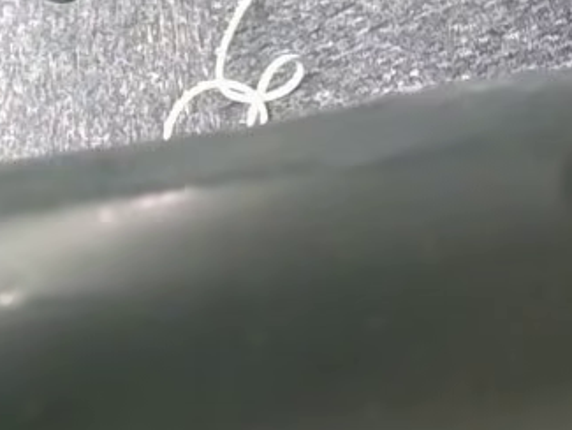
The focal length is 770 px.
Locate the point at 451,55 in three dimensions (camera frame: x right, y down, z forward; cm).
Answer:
(12.1, -12.0, 60.4)

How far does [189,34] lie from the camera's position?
0.75 m

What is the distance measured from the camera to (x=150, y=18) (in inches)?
30.69

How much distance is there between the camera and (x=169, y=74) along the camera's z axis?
2.470 feet

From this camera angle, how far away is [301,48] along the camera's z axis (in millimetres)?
675

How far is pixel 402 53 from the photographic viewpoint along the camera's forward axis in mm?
625

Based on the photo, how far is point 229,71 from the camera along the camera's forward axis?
0.71 meters

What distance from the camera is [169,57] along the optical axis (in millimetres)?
757

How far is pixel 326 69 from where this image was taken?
0.66 metres

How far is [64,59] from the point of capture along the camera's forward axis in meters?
0.84
